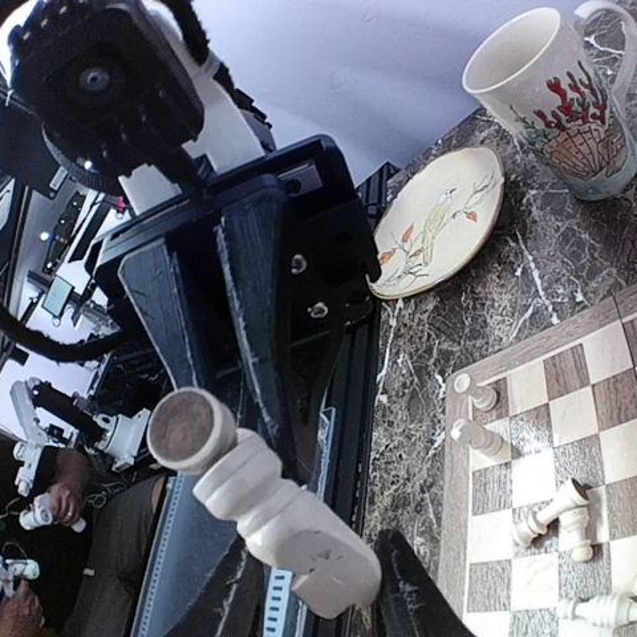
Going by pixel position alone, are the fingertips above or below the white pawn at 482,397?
In the picture, the fingertips are below the white pawn at 482,397.
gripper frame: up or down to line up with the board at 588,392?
In the gripper frame, the vertical direction toward the board at 588,392 is down.
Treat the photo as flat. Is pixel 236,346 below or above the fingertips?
In the photo, pixel 236,346 is above the fingertips.
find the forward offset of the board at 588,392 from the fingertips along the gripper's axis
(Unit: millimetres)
Looks like 128 millimetres.
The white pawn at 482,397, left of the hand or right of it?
Right, judging by the image.
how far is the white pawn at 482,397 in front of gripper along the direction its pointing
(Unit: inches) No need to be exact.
7 inches in the pointing direction.
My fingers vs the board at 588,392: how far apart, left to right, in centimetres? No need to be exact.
From here, 16 centimetres to the right.
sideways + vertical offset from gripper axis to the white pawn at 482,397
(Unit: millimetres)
It's 109 millimetres to the right and 81 millimetres down in the gripper's frame.
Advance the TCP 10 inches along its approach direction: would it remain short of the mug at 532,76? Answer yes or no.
No
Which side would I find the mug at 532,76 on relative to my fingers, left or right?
Right!
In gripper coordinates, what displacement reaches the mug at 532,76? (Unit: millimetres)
The TCP reaches the mug at 532,76 after a tool-frame translation of 137 millimetres to the right, 124 millimetres up and 220 millimetres forward.
